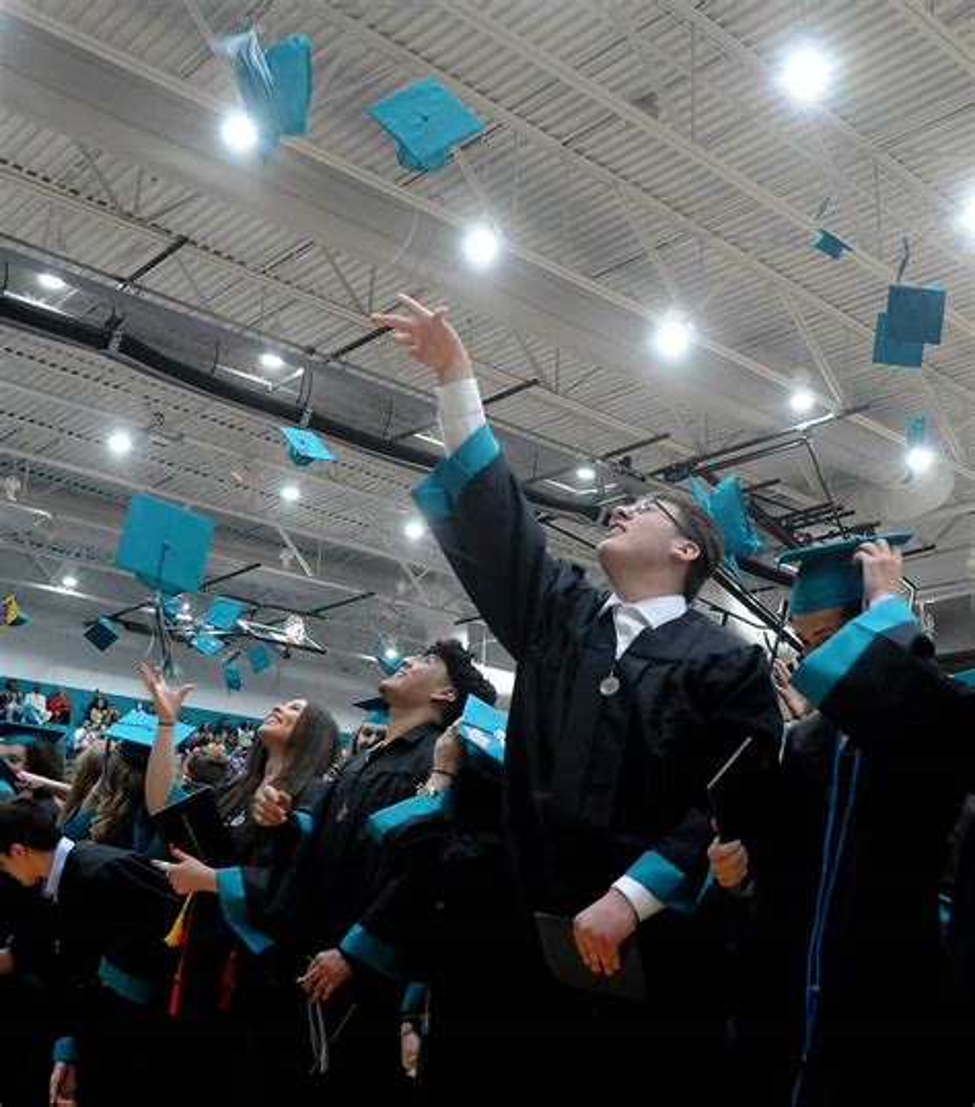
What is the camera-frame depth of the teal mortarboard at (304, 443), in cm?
772.3
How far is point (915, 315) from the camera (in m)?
5.152
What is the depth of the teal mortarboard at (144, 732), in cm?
367.8
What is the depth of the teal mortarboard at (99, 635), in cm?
993.0
